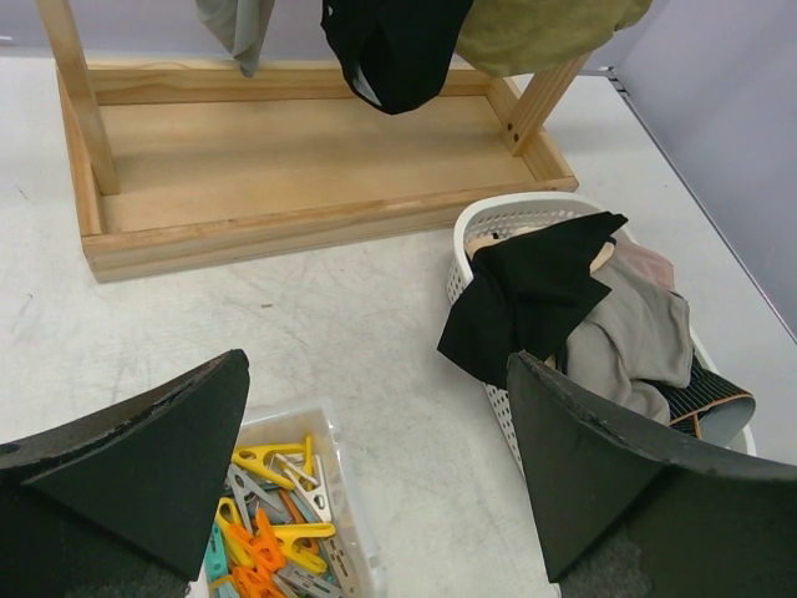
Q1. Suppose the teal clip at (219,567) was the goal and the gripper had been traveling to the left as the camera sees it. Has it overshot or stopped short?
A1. Stopped short.

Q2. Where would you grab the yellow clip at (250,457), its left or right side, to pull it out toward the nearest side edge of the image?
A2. Left.

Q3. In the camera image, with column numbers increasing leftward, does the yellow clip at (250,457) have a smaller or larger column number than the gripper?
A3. Larger.

